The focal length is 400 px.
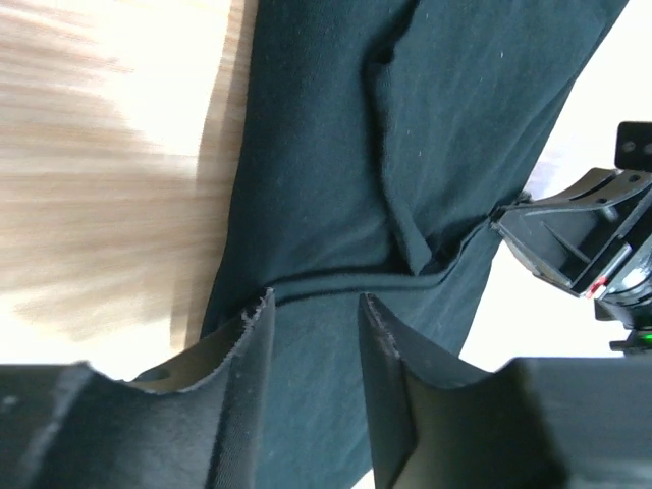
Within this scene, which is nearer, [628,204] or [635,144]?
[628,204]

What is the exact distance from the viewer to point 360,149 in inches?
5.91

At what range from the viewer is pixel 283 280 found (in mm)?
154

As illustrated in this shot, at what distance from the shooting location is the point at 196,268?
130 mm

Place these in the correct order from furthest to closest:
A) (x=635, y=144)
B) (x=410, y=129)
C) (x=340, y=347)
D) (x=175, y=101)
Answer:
(x=635, y=144)
(x=340, y=347)
(x=410, y=129)
(x=175, y=101)

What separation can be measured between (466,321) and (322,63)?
269mm

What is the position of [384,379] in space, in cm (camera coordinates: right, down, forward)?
(1.3, 3.0, 9.1)

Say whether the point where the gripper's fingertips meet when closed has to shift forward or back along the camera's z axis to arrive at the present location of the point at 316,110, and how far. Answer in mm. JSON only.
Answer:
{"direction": "back", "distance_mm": 23}

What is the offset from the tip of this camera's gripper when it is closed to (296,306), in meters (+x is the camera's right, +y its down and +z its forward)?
(-0.009, 0.006, 0.016)

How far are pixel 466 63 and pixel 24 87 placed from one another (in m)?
0.159

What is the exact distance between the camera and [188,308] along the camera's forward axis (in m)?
0.136

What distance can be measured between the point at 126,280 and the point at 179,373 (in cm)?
5.6

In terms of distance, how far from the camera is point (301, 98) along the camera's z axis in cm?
12.0

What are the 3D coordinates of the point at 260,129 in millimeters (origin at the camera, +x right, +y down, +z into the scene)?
(-20, -35, 119)

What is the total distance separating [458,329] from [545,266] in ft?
0.273

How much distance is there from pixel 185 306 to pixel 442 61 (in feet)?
0.447

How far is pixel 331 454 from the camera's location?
0.263m

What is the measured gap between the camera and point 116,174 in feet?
0.324

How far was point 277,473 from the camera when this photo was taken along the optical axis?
22.9cm

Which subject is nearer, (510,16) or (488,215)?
(510,16)

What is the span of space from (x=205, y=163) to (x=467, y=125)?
13.9 cm

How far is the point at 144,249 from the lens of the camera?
0.374 ft

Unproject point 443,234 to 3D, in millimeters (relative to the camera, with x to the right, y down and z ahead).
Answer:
(69, -7, 236)

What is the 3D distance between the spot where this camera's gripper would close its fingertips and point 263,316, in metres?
0.036

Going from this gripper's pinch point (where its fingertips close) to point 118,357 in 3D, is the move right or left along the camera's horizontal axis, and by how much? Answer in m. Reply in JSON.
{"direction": "left", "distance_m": 0.062}

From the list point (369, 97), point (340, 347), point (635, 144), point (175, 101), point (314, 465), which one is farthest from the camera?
point (635, 144)

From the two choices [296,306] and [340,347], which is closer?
[296,306]
